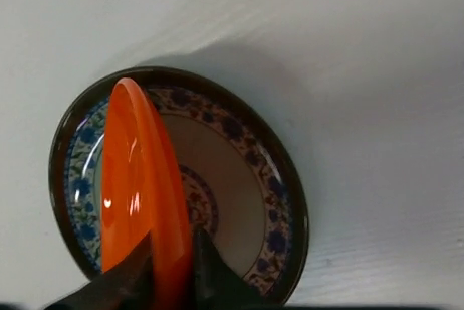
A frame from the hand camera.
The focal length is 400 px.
In this picture, the plate at pixel x=243, y=190 is left of the gripper or right? I'm going with right.
How far should I advance the hand so its fingertips are level with the plate at pixel x=243, y=190? Roughly is fine. I'd say 41 mm.
